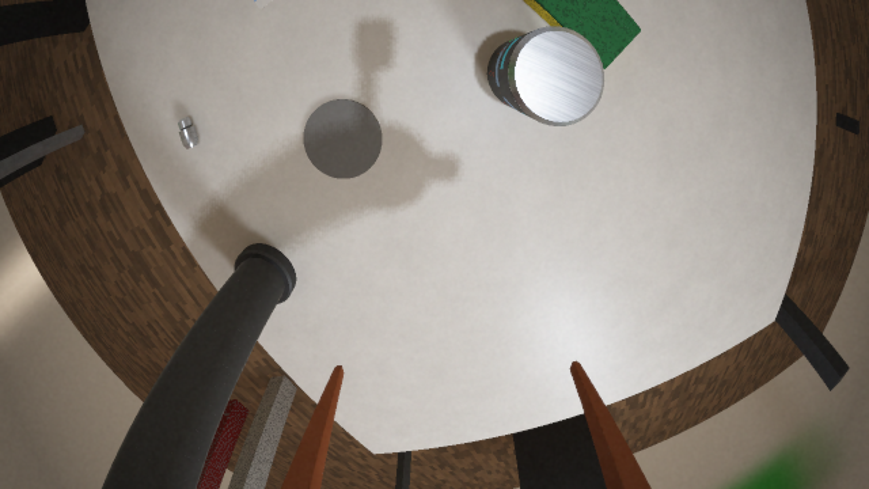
Ignoring left-right and up-down, how far ahead of the fingers along the gripper's pointing direction is the coaster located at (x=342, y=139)? Tell me briefly.
=> 257 millimeters forward.
Tell me the along-axis distance from the gripper's tips to the can. Answer in a sentence.
=> It's 147 millimeters.
In which direction and by how much should the end effector translate sideways to align with the plug? Tell me briefly.
=> About 300 millimeters to the left.
If the end effector wanted to touch the sponge, how should it shift along each of its own axes? Answer in a sentence.
=> Move the gripper 139 millimeters to the right, 166 millimeters up and 224 millimeters forward.
For a student exercise: find the displacement, in the gripper frame, from the fingertips to point (x=694, y=41). Answer in a sentence.
=> You'd move 298 millimeters to the right, 189 millimeters up and 253 millimeters forward.
How far is the plug from where the picture was taken? Tell me briefly.
=> Roughly 296 millimeters.
How far should I advance the hand so its fingertips are level with point (x=298, y=75)? Tell me briefly.
=> 260 millimeters more.
sideways and vertical correction to aim the gripper at the coaster? Answer in a sentence.
=> I'd say 105 millimeters to the left and 39 millimeters up.
